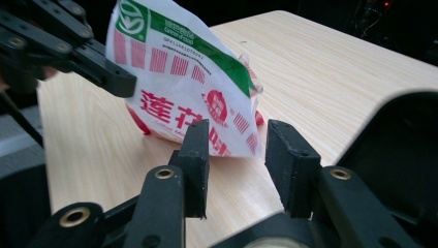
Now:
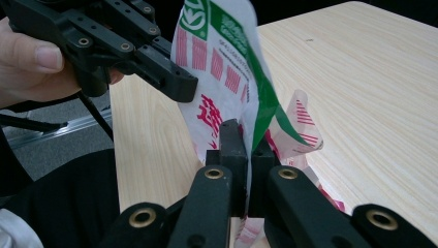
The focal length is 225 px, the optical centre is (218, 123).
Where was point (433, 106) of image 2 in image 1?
[341, 91]
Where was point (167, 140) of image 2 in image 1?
[107, 139]
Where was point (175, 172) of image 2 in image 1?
[115, 168]
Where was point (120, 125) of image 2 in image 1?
[52, 128]
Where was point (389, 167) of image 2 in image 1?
[311, 142]
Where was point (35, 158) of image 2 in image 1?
out of view
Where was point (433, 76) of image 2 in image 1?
[340, 69]
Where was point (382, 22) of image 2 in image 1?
[302, 27]
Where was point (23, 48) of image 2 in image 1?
out of view
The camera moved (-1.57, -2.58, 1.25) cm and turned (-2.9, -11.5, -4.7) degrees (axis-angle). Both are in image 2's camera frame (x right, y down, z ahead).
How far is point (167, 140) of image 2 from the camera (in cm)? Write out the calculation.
Match in image 1: (107, 139)
Lens distortion: small
Corrected for the turn = (107, 139) rotated by (2.9, 11.5, 4.7) degrees = (158, 120)
Parallax in y = 120 − 140 = -20 px
Pixels from centre = 120 − 123 = -3 px
Depth = (focal length × move down − pixels from centre × move ahead) ÷ parallax = (225 × (-2.58) − (-3) × 1.25) ÷ (-20) = (-580.5 − (-3.75)) ÷ (-20) = -576.75 ÷ (-20) = 28.8 cm
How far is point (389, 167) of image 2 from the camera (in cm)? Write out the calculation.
Match in image 1: (311, 142)
Lens distortion: small
Corrected for the turn = (311, 142) rotated by (2.9, 11.5, 4.7) degrees = (367, 142)
Parallax in y = 142 − 167 = -25 px
Pixels from centre = 142 − 123 = 19 px
Depth = (focal length × move down − pixels from centre × move ahead) ÷ parallax = (225 × (-2.58) − 19 × 1.25) ÷ (-25) = (-580.5 − 23.75) ÷ (-25) = -604.25 ÷ (-25) = 24.2 cm
